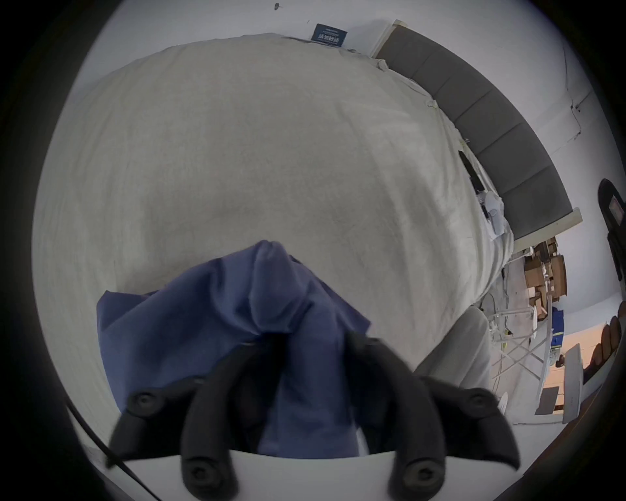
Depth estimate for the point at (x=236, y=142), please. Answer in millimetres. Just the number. 186
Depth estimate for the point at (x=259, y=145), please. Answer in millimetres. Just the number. 195
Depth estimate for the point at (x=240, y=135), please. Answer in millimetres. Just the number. 190
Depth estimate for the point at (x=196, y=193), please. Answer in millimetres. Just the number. 157
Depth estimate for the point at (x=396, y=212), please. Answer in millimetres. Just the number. 237
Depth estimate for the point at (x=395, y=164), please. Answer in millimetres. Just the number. 271
